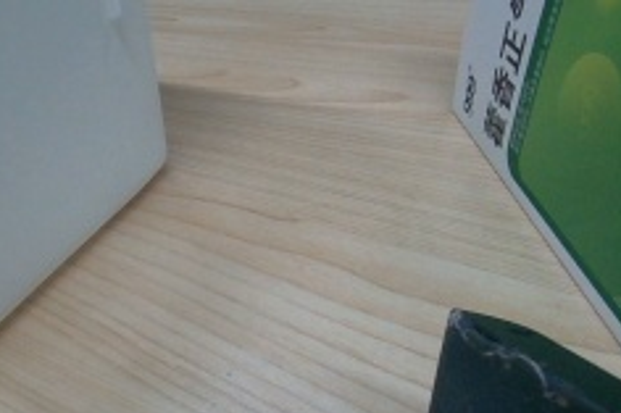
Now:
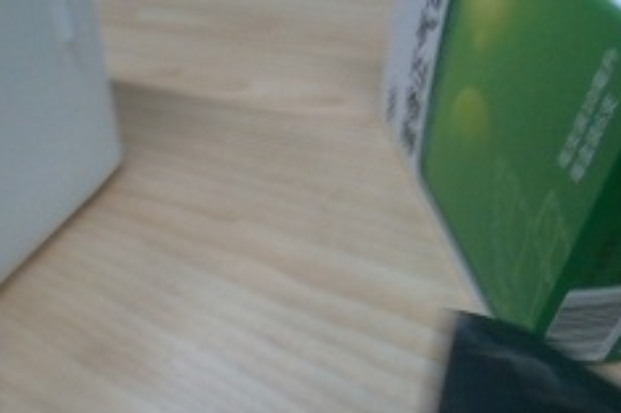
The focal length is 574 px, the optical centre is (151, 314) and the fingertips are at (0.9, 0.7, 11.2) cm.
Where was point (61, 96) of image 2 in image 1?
[106, 82]
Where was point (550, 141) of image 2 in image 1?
out of view
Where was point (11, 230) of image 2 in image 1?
[49, 229]
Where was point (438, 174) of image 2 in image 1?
[541, 163]
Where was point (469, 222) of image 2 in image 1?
[588, 213]
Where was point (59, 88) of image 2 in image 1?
[104, 72]
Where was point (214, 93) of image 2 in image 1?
[264, 92]
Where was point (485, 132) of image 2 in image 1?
[616, 103]
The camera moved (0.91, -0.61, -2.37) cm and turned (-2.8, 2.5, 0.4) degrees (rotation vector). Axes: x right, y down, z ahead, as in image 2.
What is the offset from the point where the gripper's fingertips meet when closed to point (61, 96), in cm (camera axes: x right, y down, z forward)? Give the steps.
Match in image 1: (106, 82)
Lens distortion: small
Corrected for the turn = (106, 82) rotated by (2.8, -2.5, -0.4) degrees = (78, 48)
Shift in y = 48 - 96 = -48 px
Pixels from centre = 48 - 314 = -266 px
Depth = (focal length * move down - pixels from centre * move ahead) / shift = (574 * (-0.61) - (-266) * (-2.37)) / (-48) = (-350.14 - 630.42) / (-48) = -980.56 / (-48) = 20.4 cm
Right of the camera = (x - centre x) * depth / focal length = (61 - 151) * 20.4 / 574 = -3.2 cm
Down from the camera = (y - centre y) * depth / focal length = (96 - 314) * 20.4 / 574 = -7.7 cm
Offset = (right, down, depth) - fingertips = (-3.2, -7.7, 20.4) - (0.9, 0.7, 11.2) = (-4.1, -8.4, 9.2) cm
Between the fingers? no
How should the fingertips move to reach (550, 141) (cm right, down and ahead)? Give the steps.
Match in image 1: out of view, so can't triangulate
Estimated depth ≈ 12.9 cm
Right of the camera = (x - centre x) * depth / focal length = (550 - 151) * 12.9 / 574 = 9.0 cm
Down from the camera = (y - centre y) * depth / focal length = (141 - 314) * 12.9 / 574 = -3.9 cm
Offset = (right, down, depth) - fingertips = (9.0, -3.9, 12.9) - (0.9, 0.7, 11.2) = (8.1, -4.6, 1.7) cm
Between the fingers? no
